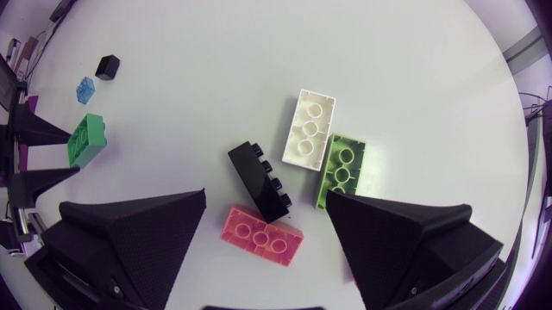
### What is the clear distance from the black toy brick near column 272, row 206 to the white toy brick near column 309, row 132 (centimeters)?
1

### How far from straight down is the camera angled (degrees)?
6

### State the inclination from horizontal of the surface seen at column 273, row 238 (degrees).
6

